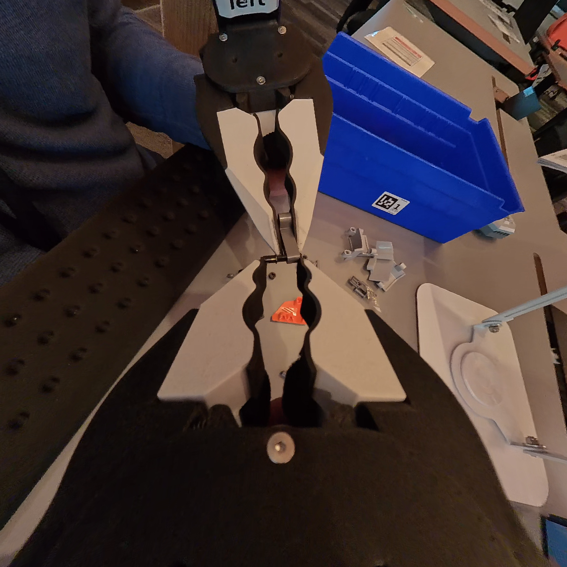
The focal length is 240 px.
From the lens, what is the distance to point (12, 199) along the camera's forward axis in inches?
6.86

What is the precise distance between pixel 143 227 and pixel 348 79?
1.267ft

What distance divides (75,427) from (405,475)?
8.03 inches

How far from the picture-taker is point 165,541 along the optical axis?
0.04m

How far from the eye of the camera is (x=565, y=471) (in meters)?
0.28

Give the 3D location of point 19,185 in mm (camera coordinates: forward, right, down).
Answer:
(179, -199, -74)

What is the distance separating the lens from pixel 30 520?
0.14 meters

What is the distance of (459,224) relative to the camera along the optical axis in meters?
0.34

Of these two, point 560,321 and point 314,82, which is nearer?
point 314,82

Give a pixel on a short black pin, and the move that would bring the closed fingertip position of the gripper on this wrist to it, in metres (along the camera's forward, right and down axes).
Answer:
(271, 259), offset (-0.010, -0.008, 0.000)

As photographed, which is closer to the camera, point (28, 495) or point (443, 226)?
point (28, 495)

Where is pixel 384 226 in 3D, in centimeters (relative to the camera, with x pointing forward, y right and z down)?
(36.0, 15.3, -8.6)

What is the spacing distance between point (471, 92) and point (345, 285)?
3.580 feet

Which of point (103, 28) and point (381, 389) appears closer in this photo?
point (381, 389)

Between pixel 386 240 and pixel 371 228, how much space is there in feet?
0.09

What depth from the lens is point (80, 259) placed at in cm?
18.8

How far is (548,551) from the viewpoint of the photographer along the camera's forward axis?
0.767 feet

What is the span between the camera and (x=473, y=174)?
379mm

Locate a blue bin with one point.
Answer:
(414,153)
